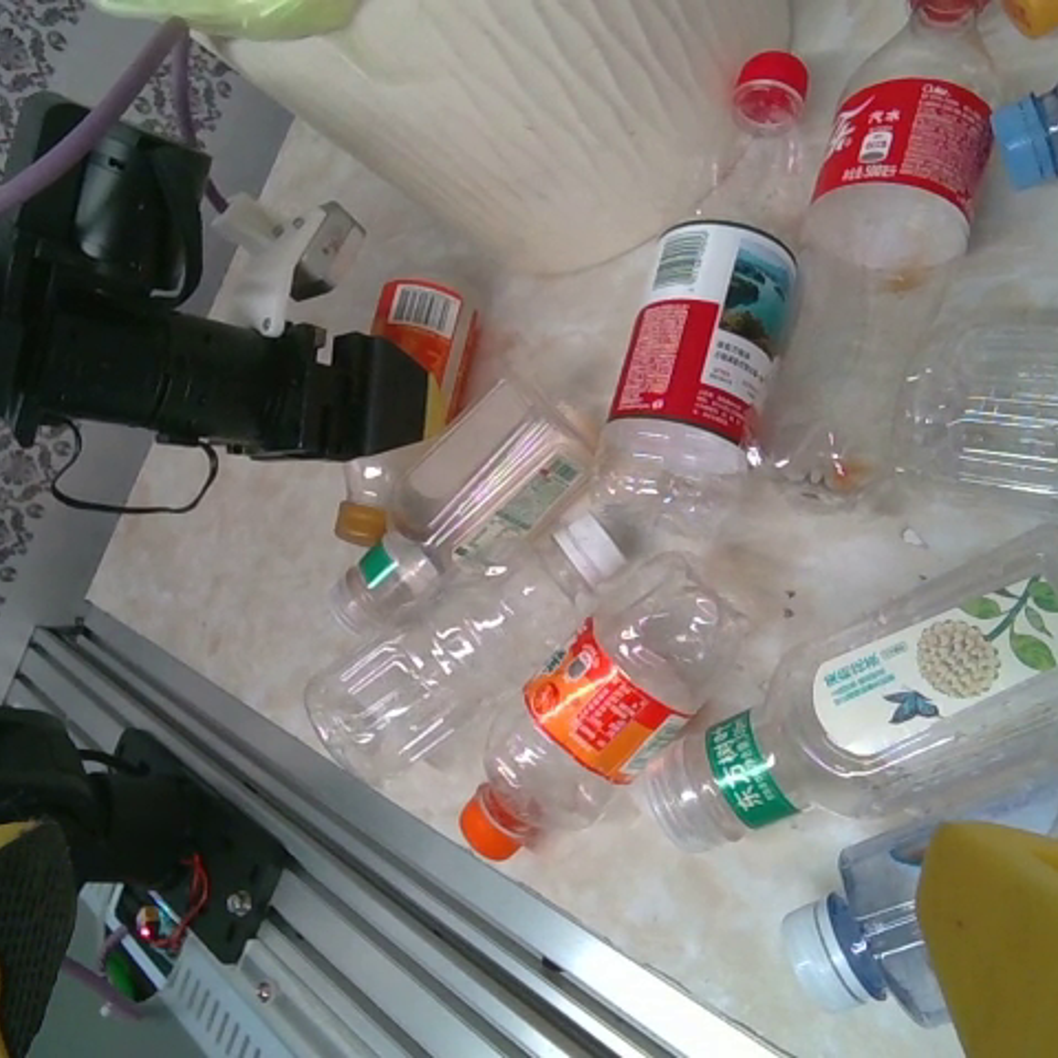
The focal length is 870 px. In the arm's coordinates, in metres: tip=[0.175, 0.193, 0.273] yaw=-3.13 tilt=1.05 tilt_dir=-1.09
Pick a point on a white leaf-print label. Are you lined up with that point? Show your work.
White leaf-print label: pixel (882, 693)
Where the gripper would land if lowered straight down: (986, 907)
Gap right in the image ≈ -0.005 m
Gap up in the image ≈ 0.061 m
Image right, in the arm's axes = (cos(yaw), sin(yaw)) = (cos(-3.13), sin(-3.13)) = (-1.000, -0.012)
Image up, in the arm's axes = (-sin(yaw), cos(yaw)) = (0.012, -1.000)
Move = gap right · image right + gap up · image up = -0.005 · (-1.000, -0.012) + 0.061 · (0.012, -1.000) = (0.006, -0.061) m
Goal = tip + move = (0.175, 0.193) + (0.006, -0.061) = (0.181, 0.132) m
Distance to move = √(0.006² + (-0.061)²) = 0.061 m
Lined up (within 0.02 m)? 0.061 ≥ 0.02, so no
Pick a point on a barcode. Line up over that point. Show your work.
Barcode: pixel (682, 252)
Where the gripper would land if lowered straight down: (986, 907)
Gap right in the image ≈ -0.048 m
Gap up in the image ≈ 0.256 m
Image right, in the arm's axes = (cos(yaw), sin(yaw)) = (cos(-3.13), sin(-3.13)) = (-1.000, -0.012)
Image up, in the arm's axes = (-sin(yaw), cos(yaw)) = (0.012, -1.000)
Move = gap right · image right + gap up · image up = -0.048 · (-1.000, -0.012) + 0.256 · (0.012, -1.000) = (0.051, -0.255) m
Goal = tip + move = (0.175, 0.193) + (0.051, -0.255) = (0.226, -0.062) m
Distance to move = √(0.051² + (-0.255)²) = 0.260 m
Lined up to begin with (within 0.02 m)? 0.260 ≥ 0.02, so no
